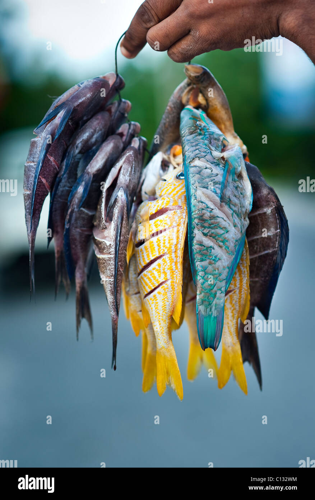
Let me know the depth of the yellow fish at (163, 270). (Unit: inches)
Answer:
16.9
Is the black cord at (116, 61) nearer than 9 in to the camera or not? True or false?
Answer:
False
Estimate the distance between the camera and the point at (178, 227). (Unit: inches)
Answer:
16.8
